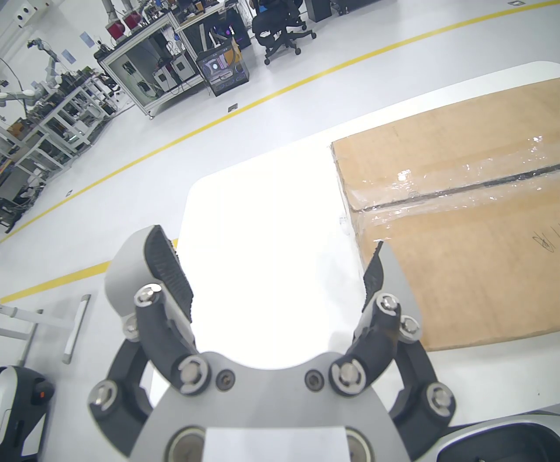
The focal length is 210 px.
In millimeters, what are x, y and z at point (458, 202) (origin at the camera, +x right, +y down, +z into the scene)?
(153, -25, 165)

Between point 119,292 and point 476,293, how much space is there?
0.216m

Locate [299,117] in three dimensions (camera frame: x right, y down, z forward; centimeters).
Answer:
(22.0, -94.9, 170.2)

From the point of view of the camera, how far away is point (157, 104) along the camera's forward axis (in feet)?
9.660

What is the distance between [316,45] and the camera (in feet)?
7.509

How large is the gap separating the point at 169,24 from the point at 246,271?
355.1cm

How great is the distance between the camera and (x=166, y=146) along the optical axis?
7.682 feet

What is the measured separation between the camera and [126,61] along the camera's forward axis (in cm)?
255.0

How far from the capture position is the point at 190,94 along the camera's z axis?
9.663 ft

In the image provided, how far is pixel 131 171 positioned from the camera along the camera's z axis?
7.766 feet

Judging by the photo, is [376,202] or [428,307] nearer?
[428,307]

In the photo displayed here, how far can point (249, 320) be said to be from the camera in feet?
1.188

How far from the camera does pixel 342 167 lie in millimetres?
239

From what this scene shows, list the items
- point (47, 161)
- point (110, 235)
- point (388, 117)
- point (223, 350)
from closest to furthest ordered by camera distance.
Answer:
point (223, 350)
point (388, 117)
point (110, 235)
point (47, 161)

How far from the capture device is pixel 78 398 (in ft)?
3.602

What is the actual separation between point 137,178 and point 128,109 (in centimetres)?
286.1

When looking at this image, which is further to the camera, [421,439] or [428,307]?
[428,307]

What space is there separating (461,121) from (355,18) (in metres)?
3.396

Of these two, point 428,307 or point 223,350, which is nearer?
point 428,307

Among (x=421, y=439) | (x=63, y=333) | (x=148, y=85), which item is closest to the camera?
(x=421, y=439)

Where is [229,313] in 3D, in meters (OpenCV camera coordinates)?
(-0.079, 0.148, 0.383)

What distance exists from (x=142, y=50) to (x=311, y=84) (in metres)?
2.463

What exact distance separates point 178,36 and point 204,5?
50.8cm
